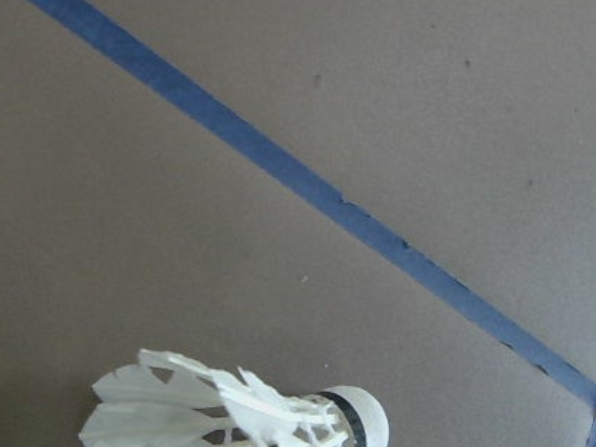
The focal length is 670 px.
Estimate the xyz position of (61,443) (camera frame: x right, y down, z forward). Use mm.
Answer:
(-65, 61, 183)

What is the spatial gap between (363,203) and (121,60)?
99 millimetres

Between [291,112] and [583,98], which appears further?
[583,98]

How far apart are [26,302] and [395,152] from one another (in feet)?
0.460

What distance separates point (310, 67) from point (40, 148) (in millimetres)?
98

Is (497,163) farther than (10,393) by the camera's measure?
Yes

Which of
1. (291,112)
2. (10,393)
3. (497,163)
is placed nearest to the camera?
(10,393)

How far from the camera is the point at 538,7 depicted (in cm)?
30.1

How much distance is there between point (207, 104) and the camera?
0.691ft

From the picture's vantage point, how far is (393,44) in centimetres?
25.5

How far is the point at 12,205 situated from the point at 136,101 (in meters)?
0.047

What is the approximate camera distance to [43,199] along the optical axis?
182mm

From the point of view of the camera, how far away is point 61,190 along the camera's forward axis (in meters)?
0.183

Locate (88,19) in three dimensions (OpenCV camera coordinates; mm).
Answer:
(-61, -60, 192)

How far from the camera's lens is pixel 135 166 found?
195mm

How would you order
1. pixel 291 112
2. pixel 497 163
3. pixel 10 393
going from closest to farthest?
1. pixel 10 393
2. pixel 291 112
3. pixel 497 163

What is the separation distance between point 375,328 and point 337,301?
0.020m

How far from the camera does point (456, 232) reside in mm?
267

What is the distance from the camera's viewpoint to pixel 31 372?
0.180 metres

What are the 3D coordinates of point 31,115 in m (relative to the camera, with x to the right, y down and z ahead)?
(-0.073, -0.029, 0.180)

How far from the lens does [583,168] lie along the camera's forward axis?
312 mm

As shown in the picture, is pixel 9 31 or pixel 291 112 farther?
pixel 291 112

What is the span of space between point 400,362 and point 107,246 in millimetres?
118
